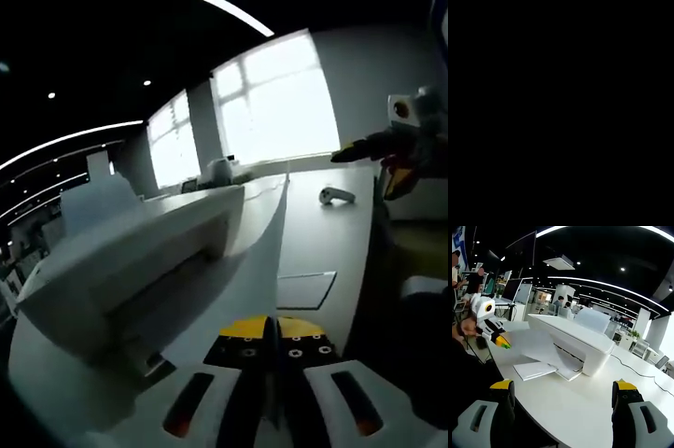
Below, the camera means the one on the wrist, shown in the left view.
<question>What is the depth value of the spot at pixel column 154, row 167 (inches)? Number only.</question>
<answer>189.0</answer>
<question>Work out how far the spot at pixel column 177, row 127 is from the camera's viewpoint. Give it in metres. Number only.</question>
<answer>3.658</answer>
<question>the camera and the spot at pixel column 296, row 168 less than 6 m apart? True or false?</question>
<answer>true</answer>
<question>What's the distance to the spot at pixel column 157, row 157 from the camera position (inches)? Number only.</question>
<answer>179.0</answer>
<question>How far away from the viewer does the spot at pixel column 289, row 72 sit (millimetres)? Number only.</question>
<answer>1867</answer>
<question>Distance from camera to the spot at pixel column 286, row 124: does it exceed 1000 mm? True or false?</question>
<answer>true</answer>
